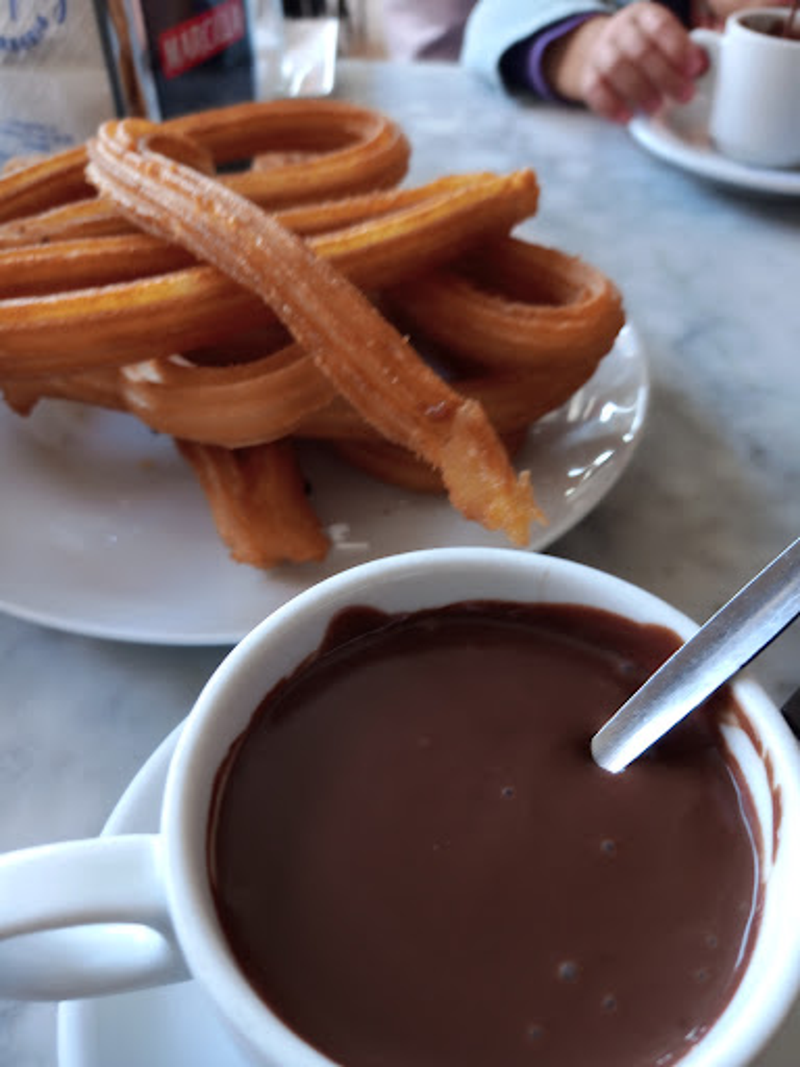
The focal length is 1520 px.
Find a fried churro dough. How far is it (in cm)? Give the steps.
Location: (515, 307)
Endpoints: (388, 296), (623, 315)
Size in pixels = sqrt((623 - 388)^2 + (315 - 296)^2) = 236 px
Actual size: about 6.5 cm
Depth = focal length * actual size / size in pixels = 1520 * 6.5 / 236 = 41.9 cm
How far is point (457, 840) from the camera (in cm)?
30.0
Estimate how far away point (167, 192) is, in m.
0.412
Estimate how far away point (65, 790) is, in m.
0.368
